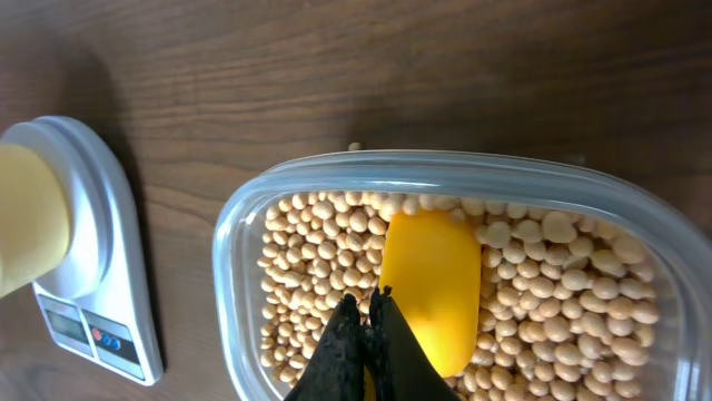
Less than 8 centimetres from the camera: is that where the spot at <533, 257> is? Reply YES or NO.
NO.

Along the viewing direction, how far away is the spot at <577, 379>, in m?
0.114 metres.

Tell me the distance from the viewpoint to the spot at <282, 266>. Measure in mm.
150 millimetres.

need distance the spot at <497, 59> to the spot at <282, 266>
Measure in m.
0.126 metres.

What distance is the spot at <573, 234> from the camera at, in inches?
4.1 inches.

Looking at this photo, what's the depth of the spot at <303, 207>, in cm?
14.2 centimetres.

